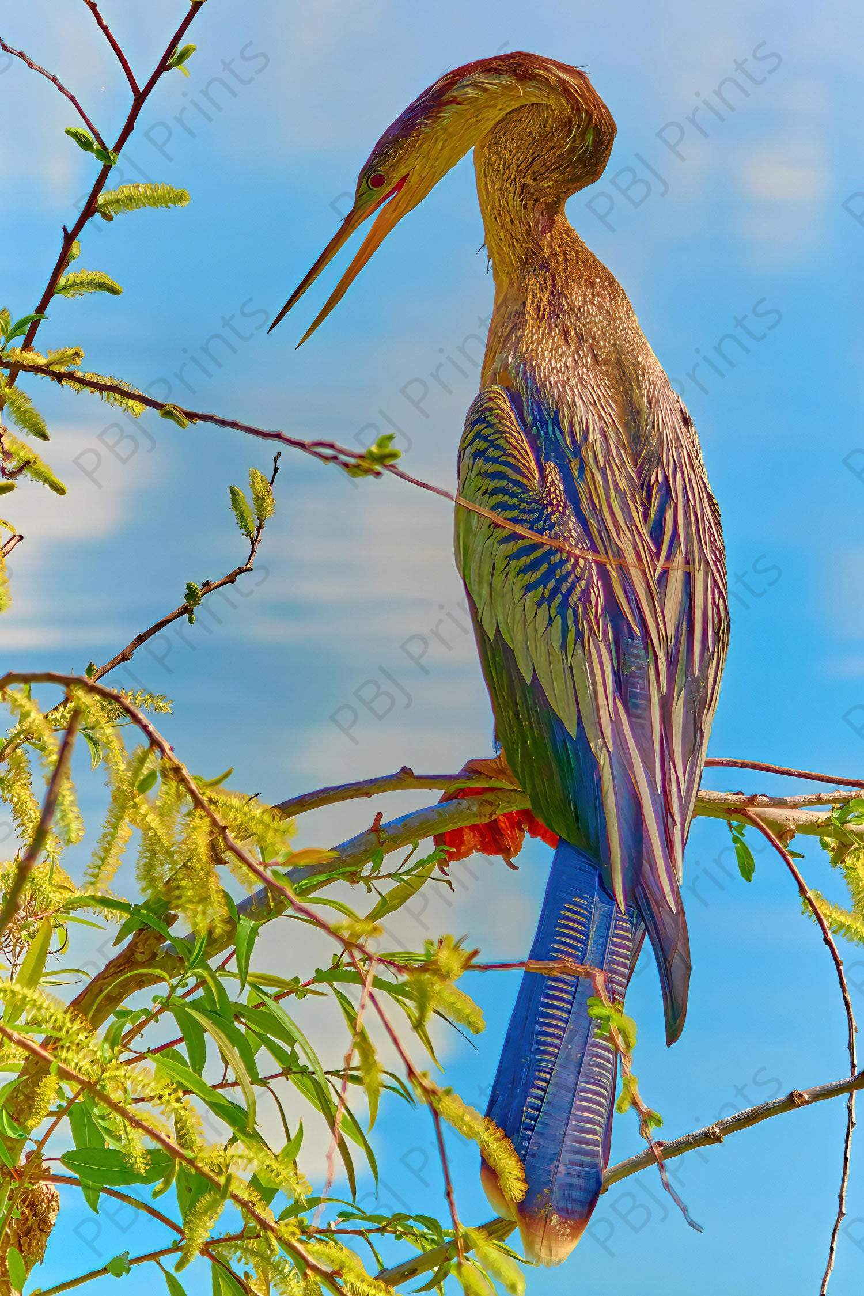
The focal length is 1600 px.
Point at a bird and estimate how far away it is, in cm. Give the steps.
Location: (570, 597)
Opposite edges: (516, 52), (570, 1250)
Size in the image = sqrt((570 - 516)^2 + (1250 - 52)^2) = 1199 px
Actual size ≈ 70.0 cm
Distance from the camera = focal length * actual size / size in the image = 1600 * 70.0 / 1199 = 93.4 cm
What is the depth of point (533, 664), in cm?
90.1
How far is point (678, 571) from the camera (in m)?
0.974
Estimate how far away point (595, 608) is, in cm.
89.8
